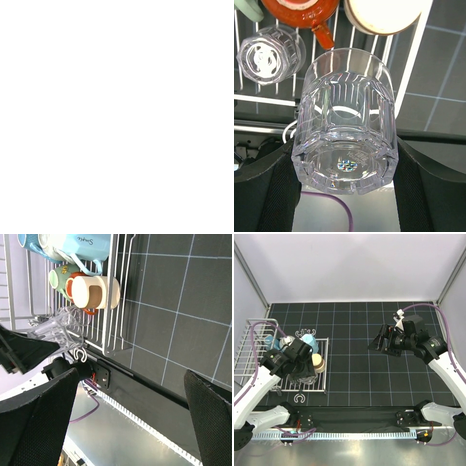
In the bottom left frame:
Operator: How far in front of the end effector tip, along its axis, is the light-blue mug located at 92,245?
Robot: 33.6 centimeters
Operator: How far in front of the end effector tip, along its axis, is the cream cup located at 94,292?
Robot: 25.2 centimeters
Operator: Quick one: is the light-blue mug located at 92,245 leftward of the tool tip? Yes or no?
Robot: yes
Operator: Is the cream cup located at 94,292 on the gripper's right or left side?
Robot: left
